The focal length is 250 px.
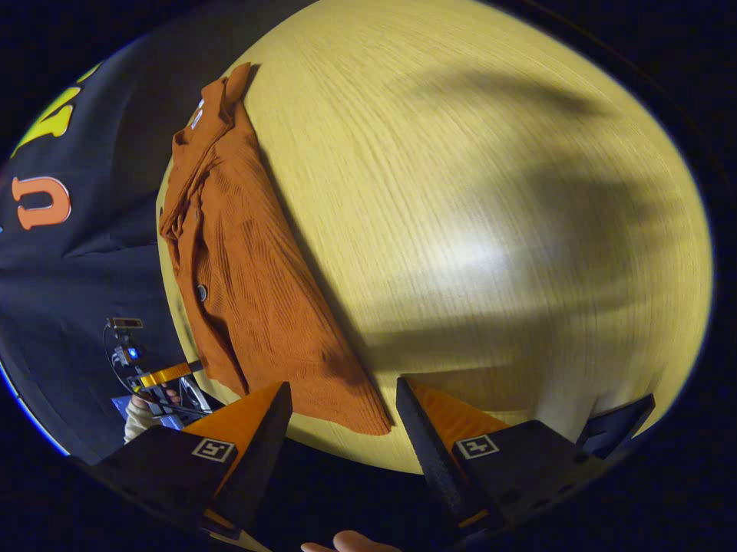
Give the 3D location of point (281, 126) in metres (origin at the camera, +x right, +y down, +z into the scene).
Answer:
(-0.078, -0.162, 0.183)

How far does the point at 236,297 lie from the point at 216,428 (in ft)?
0.648

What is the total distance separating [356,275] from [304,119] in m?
0.157

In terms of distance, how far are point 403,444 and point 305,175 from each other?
0.851ft

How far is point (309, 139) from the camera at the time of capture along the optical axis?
0.544 feet

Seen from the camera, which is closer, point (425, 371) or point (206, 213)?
point (425, 371)

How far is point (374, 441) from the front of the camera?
0.585 feet

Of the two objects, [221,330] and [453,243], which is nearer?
[453,243]

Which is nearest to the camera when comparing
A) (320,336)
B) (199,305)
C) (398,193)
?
(398,193)

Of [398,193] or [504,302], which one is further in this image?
[398,193]

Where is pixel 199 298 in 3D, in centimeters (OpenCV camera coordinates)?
(-22.6, 3.4, 27.4)

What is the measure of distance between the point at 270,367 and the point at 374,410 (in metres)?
0.127

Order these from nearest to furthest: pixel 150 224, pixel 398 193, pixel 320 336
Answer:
pixel 398 193 → pixel 320 336 → pixel 150 224

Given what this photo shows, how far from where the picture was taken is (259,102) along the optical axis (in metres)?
0.201

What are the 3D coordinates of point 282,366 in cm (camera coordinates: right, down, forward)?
(-8.2, 10.0, 21.3)

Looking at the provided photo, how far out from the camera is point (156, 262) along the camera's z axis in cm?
76.4

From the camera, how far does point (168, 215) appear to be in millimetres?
323

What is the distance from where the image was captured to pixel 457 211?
0.117 m

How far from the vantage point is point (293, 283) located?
17.4cm

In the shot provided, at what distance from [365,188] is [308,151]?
2.78 inches

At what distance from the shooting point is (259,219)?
186 mm

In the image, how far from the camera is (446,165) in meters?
0.114

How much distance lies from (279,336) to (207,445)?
0.154 meters
